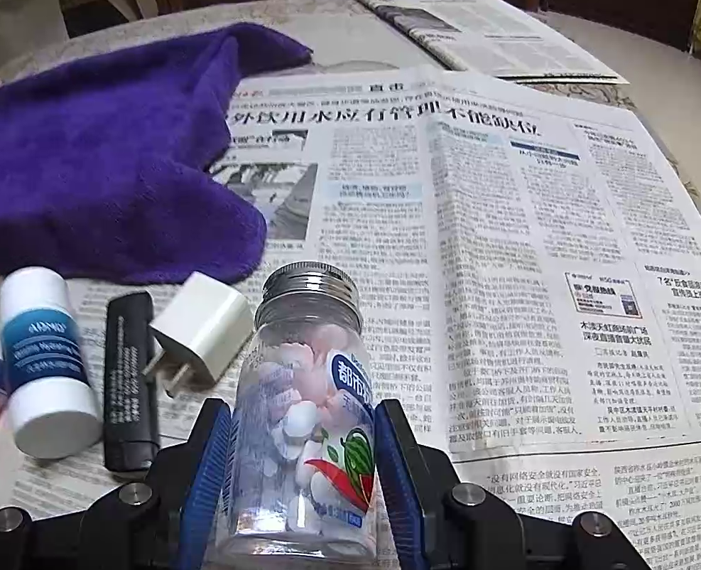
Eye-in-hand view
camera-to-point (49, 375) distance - 12 cm.
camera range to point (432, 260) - 19 cm.
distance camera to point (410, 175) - 23 cm.
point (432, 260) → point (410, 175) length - 6 cm.
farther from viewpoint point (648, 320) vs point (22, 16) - Point (22, 16).
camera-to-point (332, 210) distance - 21 cm.
